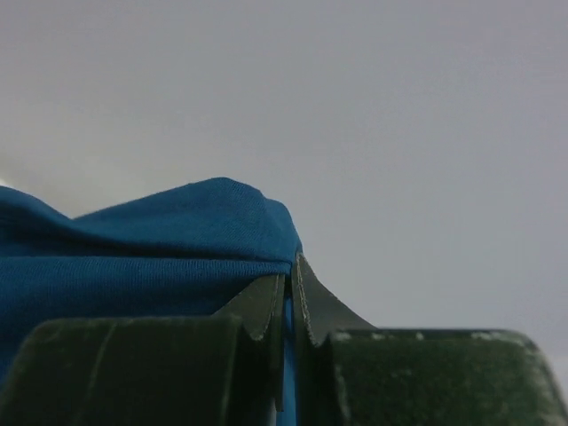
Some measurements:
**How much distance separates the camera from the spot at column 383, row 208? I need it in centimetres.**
Somewhere near 37.3 cm.

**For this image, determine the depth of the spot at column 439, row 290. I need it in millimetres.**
It's roughly 404 mm from the lens.

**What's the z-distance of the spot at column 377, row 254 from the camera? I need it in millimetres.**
Maybe 391 mm.

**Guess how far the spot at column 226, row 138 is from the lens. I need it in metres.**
About 0.357 m from the camera.

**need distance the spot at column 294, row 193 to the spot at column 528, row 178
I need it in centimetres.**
My estimate is 25.8 cm.

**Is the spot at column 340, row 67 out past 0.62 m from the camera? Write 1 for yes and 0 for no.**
0

